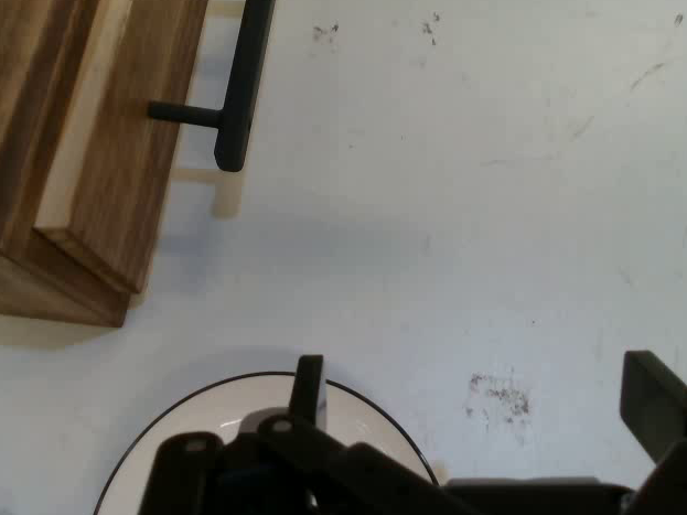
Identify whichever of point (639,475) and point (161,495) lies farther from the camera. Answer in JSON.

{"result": "point (639,475)"}

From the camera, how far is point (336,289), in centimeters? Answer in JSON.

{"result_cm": 40.6}

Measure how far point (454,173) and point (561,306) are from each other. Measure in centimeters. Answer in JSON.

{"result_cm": 10.6}

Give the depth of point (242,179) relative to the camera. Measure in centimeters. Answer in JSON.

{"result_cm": 43.3}

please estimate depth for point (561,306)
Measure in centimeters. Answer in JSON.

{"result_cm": 39.6}

